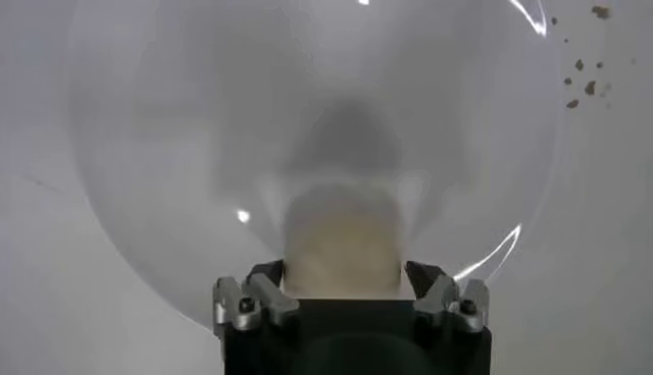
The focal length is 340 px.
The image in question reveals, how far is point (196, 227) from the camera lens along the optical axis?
227 millimetres

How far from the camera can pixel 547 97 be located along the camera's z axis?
0.797ft

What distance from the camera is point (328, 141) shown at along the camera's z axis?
0.771ft

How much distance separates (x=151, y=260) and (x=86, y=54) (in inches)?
4.99

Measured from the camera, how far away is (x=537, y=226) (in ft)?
0.863

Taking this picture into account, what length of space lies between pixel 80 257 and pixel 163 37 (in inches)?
6.11

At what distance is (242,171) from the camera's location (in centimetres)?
23.1

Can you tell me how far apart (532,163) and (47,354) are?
367 mm

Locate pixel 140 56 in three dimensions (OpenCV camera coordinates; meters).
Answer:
(-0.116, -0.082, 0.204)

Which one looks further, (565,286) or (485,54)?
(565,286)

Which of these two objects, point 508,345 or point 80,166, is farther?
point 508,345

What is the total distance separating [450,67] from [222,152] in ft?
0.553

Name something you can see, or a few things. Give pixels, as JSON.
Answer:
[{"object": "bun", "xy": [342, 244]}]

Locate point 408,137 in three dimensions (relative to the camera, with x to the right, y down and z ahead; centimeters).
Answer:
(5.6, -3.9, 24.2)

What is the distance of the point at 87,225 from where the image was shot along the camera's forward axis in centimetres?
22.4

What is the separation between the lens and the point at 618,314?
28.1 cm

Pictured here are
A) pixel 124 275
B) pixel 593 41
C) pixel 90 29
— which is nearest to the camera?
pixel 90 29

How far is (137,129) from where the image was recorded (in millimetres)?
210
